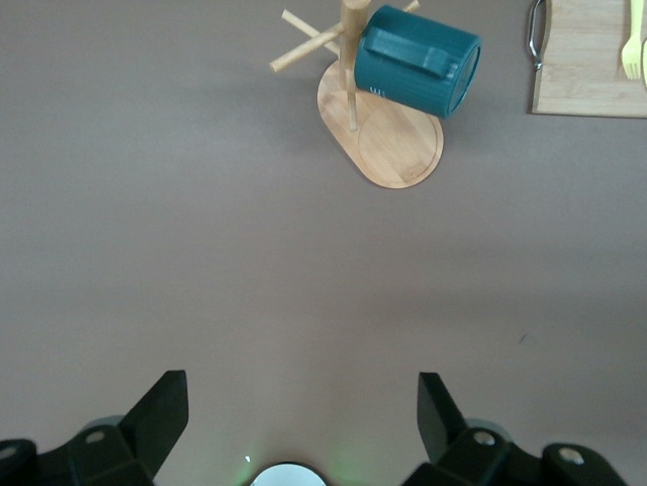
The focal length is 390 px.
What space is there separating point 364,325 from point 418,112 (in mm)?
344

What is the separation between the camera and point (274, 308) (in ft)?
2.128

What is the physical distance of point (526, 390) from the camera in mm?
662

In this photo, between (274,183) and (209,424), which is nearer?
(274,183)

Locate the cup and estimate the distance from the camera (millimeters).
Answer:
(420, 64), 334 millimeters

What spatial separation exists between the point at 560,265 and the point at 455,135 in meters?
0.271

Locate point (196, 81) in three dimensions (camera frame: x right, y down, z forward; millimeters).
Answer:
(-198, -252, 593)

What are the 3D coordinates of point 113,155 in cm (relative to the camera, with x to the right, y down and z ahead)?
(-33.6, -14.5, 61.3)

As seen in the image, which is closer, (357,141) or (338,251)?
(357,141)

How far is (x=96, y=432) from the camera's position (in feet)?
0.346

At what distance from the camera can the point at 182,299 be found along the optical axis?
25.56 inches

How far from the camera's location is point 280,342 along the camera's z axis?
0.659 meters

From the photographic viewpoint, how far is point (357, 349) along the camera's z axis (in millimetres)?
658

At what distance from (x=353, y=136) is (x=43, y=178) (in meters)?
0.497

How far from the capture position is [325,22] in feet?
1.890

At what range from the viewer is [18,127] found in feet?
1.996

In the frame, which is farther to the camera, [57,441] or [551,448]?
[57,441]

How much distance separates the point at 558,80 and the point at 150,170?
24.84 inches
